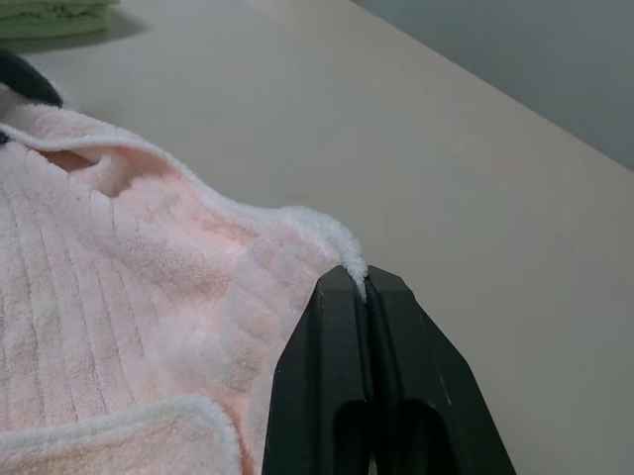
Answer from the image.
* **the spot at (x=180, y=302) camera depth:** 132mm
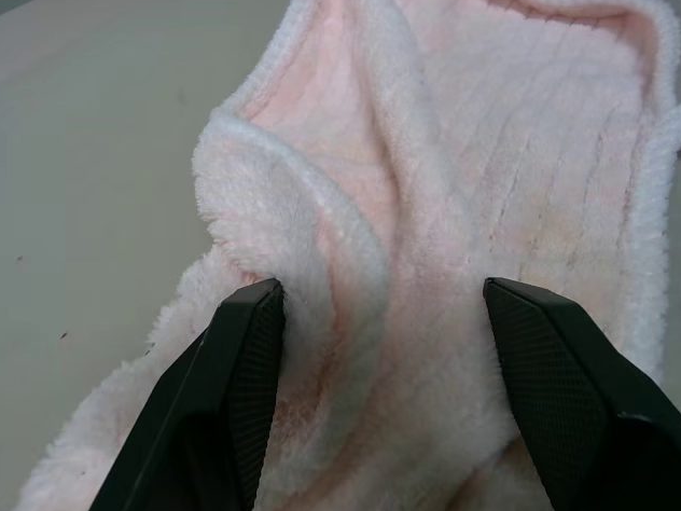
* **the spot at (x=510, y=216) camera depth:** 110mm
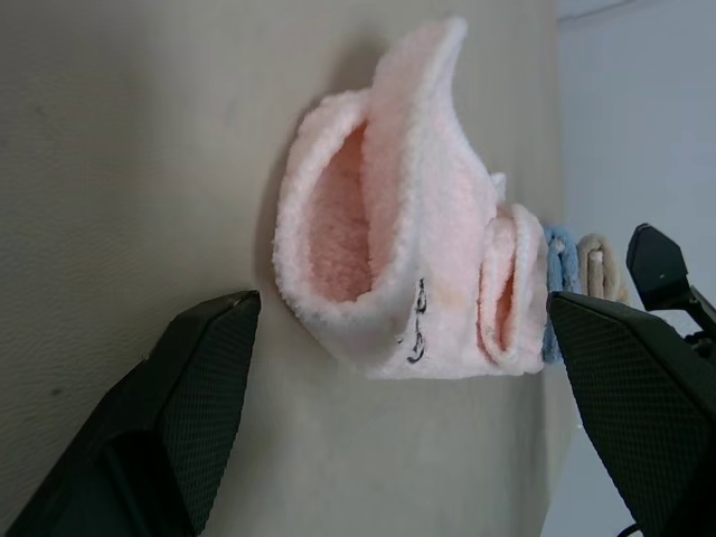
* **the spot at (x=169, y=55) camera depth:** 84mm
